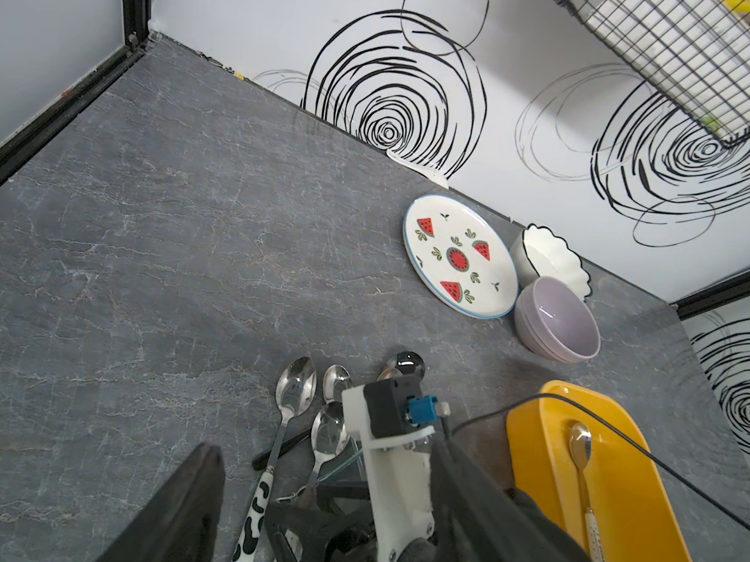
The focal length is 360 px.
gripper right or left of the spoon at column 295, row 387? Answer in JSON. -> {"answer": "right"}
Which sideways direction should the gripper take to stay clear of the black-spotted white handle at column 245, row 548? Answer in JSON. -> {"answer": "right"}
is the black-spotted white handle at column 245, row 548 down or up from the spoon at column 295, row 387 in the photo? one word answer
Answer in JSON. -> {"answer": "down"}
